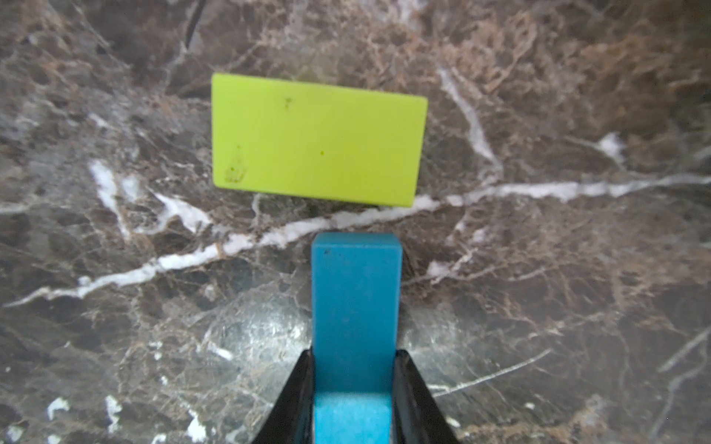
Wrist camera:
[request] to point at the lime-green block @ (317, 140) how must the gripper move in left right and up down
[A] left 1 cm, then up 8 cm
[B] left 1 cm, then down 8 cm
[reply] A
